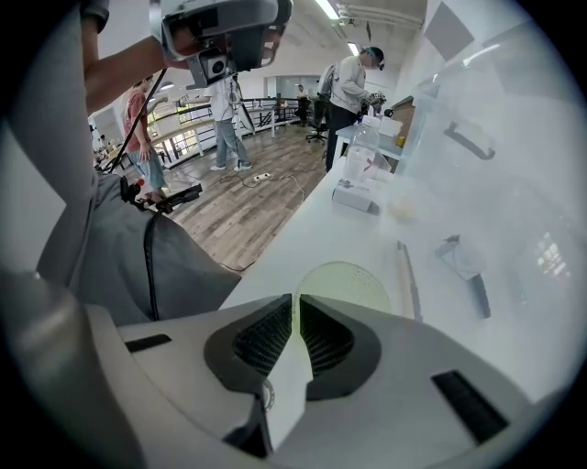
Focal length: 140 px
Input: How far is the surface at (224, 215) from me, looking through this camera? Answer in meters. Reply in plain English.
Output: It's about 1.34 meters away.
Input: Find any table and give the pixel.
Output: (303, 228)
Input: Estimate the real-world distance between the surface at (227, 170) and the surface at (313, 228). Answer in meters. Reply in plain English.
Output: ~2.26 meters
